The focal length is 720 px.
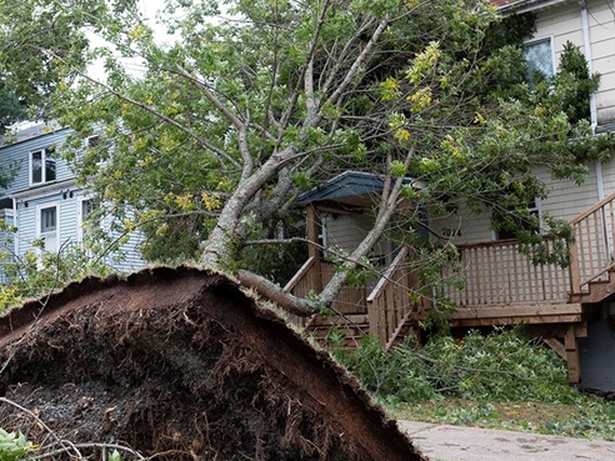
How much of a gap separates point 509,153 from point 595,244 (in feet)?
12.0

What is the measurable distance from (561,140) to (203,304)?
9.06 metres

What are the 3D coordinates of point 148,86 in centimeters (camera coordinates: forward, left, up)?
(875, 194, 174)

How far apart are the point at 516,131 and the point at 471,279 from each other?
3360 mm

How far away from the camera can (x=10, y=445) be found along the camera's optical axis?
2071 mm

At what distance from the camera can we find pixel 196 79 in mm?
8575

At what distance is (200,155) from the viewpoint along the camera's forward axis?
32.8 ft

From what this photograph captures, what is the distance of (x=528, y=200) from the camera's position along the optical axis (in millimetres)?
11253

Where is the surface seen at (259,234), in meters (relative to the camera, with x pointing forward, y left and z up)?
(10.30, 0.69, -0.05)

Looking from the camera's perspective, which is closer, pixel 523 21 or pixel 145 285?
pixel 145 285

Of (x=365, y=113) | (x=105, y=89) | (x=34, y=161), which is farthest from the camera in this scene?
(x=34, y=161)

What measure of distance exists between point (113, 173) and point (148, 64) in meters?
2.16

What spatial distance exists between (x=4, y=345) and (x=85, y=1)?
318 inches

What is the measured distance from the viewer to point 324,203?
13497 millimetres

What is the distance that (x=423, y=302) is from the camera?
501 inches

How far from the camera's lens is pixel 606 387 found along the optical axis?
12700 mm

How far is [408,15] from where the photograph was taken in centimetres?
1029

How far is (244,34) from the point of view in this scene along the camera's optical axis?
1075cm

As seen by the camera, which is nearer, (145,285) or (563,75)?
(145,285)

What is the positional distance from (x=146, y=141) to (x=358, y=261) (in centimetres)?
343

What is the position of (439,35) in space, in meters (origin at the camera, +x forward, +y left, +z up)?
(11.03, -1.97, 2.92)

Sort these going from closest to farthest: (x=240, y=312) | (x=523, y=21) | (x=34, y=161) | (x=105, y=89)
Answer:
(x=240, y=312) < (x=105, y=89) < (x=523, y=21) < (x=34, y=161)
